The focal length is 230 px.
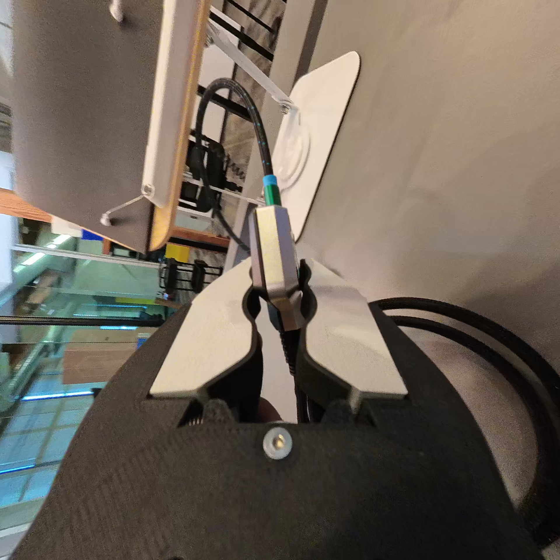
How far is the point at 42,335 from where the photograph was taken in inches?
147.85

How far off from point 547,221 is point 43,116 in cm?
50.7

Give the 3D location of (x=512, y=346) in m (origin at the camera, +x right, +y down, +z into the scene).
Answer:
(0.117, 0.034, 0.118)

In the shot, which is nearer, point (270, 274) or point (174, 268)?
point (270, 274)

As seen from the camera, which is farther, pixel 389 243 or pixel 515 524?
pixel 389 243

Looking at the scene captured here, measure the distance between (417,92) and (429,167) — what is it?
0.069m

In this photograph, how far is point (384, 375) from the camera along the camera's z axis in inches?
2.61

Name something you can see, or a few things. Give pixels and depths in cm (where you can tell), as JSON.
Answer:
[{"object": "thick black cable coil", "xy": [489, 326]}, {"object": "silver HDMI switch", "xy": [272, 251], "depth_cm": 9.2}, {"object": "green HDMI plug", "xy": [271, 194], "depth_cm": 11.1}, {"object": "grey table", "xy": [454, 151], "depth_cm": 15.7}]

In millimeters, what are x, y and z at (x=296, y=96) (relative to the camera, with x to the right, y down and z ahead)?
(25, -278, 356)

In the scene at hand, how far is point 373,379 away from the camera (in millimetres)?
65

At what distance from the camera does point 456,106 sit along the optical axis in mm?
160

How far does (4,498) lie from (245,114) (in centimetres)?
594.2

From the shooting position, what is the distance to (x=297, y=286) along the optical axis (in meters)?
0.094

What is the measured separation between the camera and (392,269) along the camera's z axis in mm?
187

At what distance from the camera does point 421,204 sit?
173mm

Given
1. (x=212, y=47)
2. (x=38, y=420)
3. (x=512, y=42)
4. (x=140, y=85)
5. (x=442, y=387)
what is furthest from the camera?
(x=38, y=420)

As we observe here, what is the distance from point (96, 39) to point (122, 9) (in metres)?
0.045

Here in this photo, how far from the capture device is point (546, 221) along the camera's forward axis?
0.116 meters
